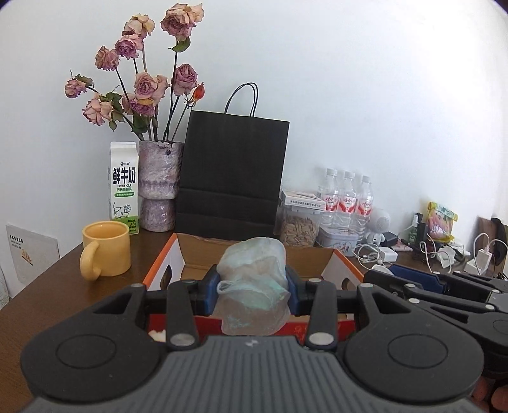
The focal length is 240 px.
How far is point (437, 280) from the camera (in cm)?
14.2
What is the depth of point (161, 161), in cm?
54.8
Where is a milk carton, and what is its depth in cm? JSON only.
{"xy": [122, 171], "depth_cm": 50.2}
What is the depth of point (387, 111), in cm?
65.3
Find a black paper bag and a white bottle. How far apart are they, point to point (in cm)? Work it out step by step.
Black paper bag: pixel (233, 157), depth ≈ 57.0 cm
White bottle: pixel (329, 191), depth ≈ 68.1 cm
Offset in the image plane ≈ 28.3 cm
Depth offset = 68.1 − 57.0 = 11.1 cm
Total distance = √(offset in the image plane² + depth offset²) = √(28.3² + 11.1²) = 30.4 cm
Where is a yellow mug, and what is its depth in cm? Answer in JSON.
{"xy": [106, 240], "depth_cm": 34.5}
